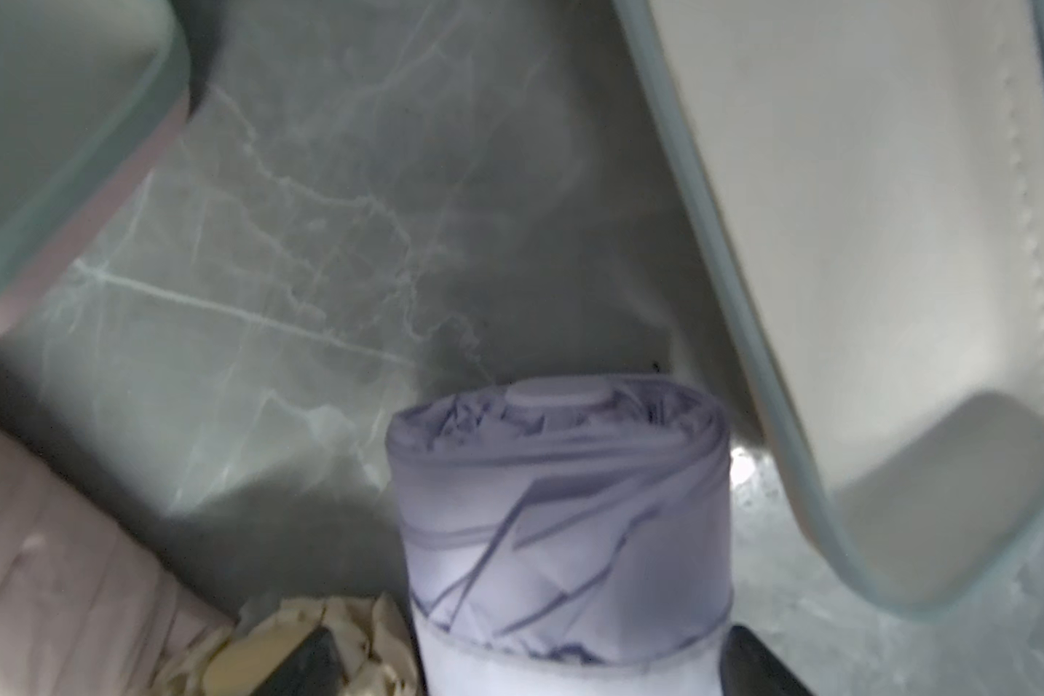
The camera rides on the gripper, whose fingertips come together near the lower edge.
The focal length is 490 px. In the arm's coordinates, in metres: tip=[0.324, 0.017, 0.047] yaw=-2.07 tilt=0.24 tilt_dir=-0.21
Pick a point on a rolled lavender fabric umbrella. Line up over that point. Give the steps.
Rolled lavender fabric umbrella: pixel (557, 526)
Spot straight below the gripper: (518, 654)
Gap right in the image ≈ 0.006 m
Gap up in the image ≈ 0.026 m
Image right, in the arm's axes = (cos(yaw), sin(yaw)) = (cos(-2.07), sin(-2.07)) = (-0.479, -0.878)
Image up, in the arm's axes = (-sin(yaw), cos(yaw)) = (0.878, -0.479)
Move = gap right · image right + gap up · image up = 0.006 · (-0.479, -0.878) + 0.026 · (0.878, -0.479) = (0.020, -0.018) m
Target = tip + move = (0.324, 0.017) + (0.020, -0.018) = (0.344, -0.001) m
Length of the move = √(0.020² + (-0.018)²) = 0.027 m
Already lined up (within 0.02 m)? 0.027 ≥ 0.02, so no
